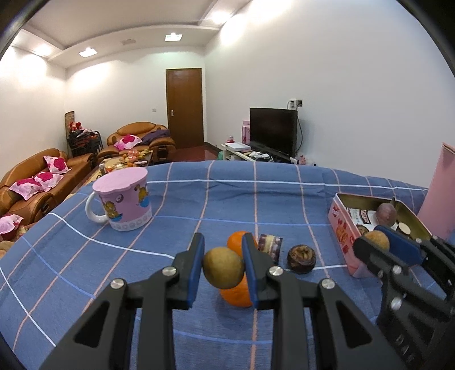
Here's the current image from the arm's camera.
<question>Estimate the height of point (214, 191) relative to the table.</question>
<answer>19 mm</answer>
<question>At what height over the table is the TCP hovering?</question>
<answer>78 mm</answer>
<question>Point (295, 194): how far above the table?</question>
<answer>24 mm</answer>
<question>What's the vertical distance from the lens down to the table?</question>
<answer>171 mm</answer>
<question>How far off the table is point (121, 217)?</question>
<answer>23 mm</answer>
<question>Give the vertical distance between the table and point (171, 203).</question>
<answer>0 mm</answer>
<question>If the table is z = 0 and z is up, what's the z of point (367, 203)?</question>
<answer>31 mm</answer>
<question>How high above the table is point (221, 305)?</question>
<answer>0 mm</answer>
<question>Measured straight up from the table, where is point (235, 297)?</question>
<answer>22 mm</answer>
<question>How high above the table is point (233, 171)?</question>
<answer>49 mm</answer>
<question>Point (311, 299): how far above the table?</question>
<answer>99 mm</answer>
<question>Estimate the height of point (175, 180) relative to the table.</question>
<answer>29 mm</answer>
